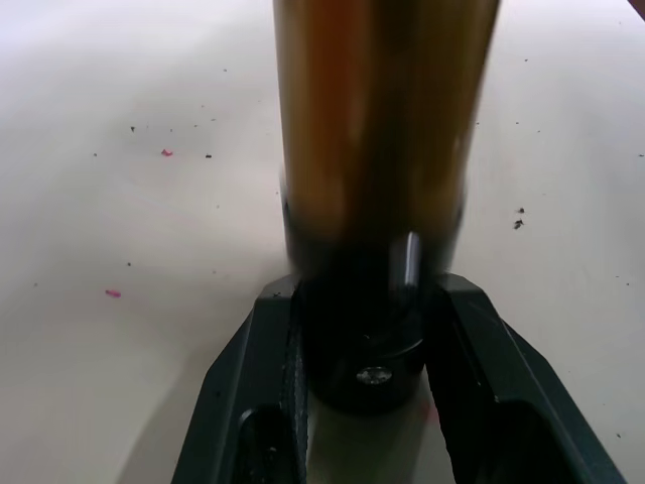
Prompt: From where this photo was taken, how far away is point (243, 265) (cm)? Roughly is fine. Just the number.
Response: 12

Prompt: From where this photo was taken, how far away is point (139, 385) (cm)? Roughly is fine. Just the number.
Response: 9

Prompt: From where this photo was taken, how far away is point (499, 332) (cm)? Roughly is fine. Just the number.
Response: 7

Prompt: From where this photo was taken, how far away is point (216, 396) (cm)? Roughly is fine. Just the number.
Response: 6

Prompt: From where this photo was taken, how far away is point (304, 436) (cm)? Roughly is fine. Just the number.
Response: 8

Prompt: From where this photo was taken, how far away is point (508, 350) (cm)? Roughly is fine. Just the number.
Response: 6

